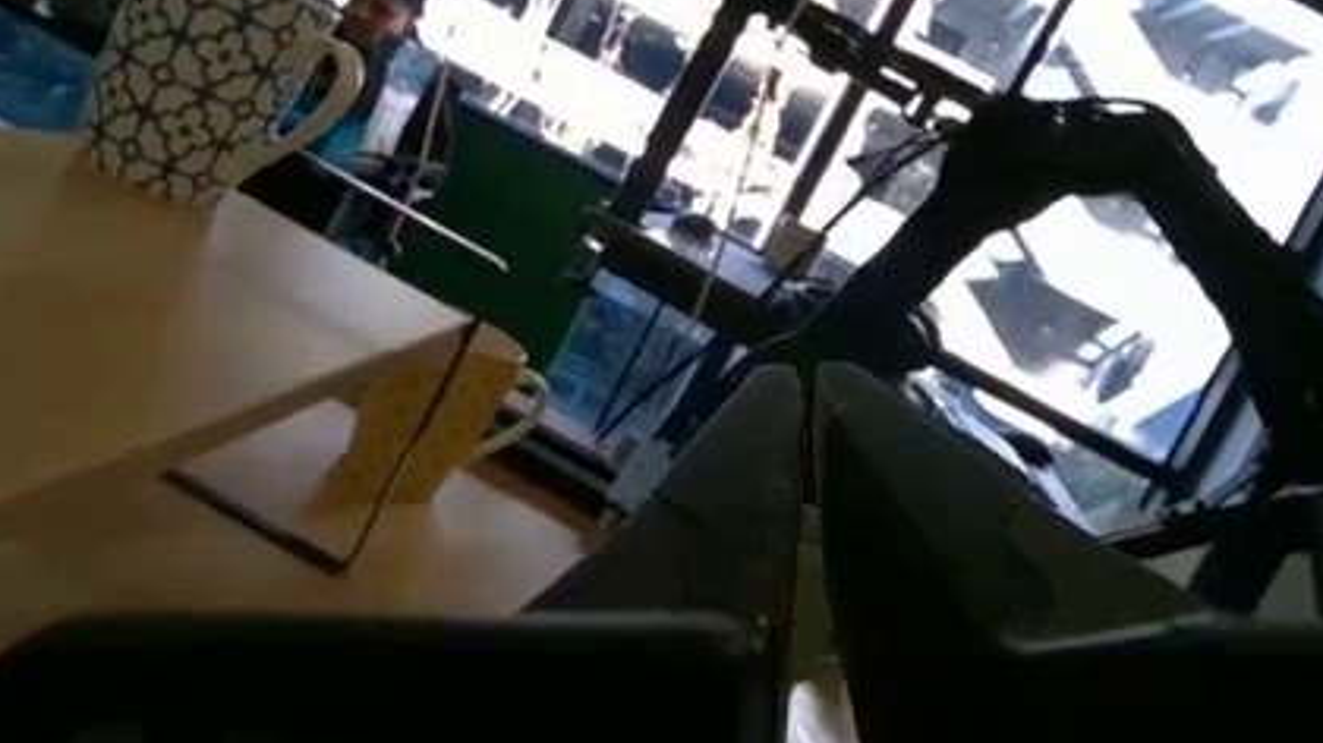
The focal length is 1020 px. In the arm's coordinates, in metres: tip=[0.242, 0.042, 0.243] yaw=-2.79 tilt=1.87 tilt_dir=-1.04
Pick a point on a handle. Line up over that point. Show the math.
Handle: at (322, 45)
Spot straight below the gripper: below the picture
Gap right in the picture ≈ -0.203 m
Gap up in the picture ≈ 0.328 m
Picture right, in the arm's axes = (cos(yaw), sin(yaw)) = (cos(-2.79), sin(-2.79)) = (-0.939, -0.344)
Picture up, in the arm's axes = (-sin(yaw), cos(yaw)) = (0.344, -0.939)
Move = gap right · picture right + gap up · picture up = -0.203 · (-0.939, -0.344) + 0.328 · (0.344, -0.939) = (0.303, -0.238) m
Target = tip + move = (0.242, 0.042) + (0.303, -0.238) = (0.545, -0.196) m
Length of the move = √(0.303² + (-0.238)²) = 0.385 m
Lined up to begin with (within 0.02 m)? 0.385 ≥ 0.02, so no
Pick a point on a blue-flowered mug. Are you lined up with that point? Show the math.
Blue-flowered mug: at (225, 39)
Spot straight below the gripper: below the picture
Gap right in the picture ≈ -0.237 m
Gap up in the picture ≈ 0.318 m
Picture right, in the arm's axes = (cos(yaw), sin(yaw)) = (cos(-2.79), sin(-2.79)) = (-0.939, -0.344)
Picture up, in the arm's axes = (-sin(yaw), cos(yaw)) = (0.344, -0.939)
Move = gap right · picture right + gap up · picture up = -0.237 · (-0.939, -0.344) + 0.318 · (0.344, -0.939) = (0.332, -0.217) m
Target = tip + move = (0.242, 0.042) + (0.332, -0.217) = (0.574, -0.175) m
Length of the move = √(0.332² + (-0.217)²) = 0.397 m
Lined up (within 0.02 m)? 0.397 ≥ 0.02, so no
